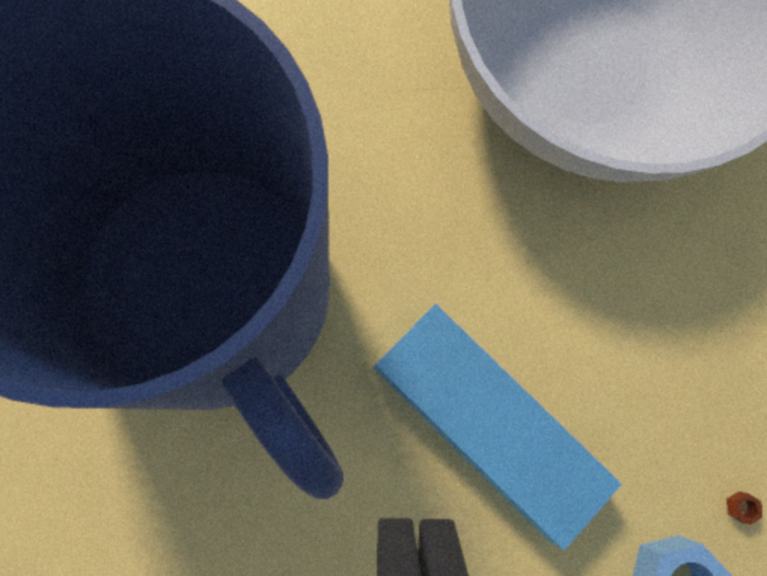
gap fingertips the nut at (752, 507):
16.7 centimeters
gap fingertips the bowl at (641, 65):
21.3 centimeters
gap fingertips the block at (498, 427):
9.4 centimeters
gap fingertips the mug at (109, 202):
16.1 centimeters
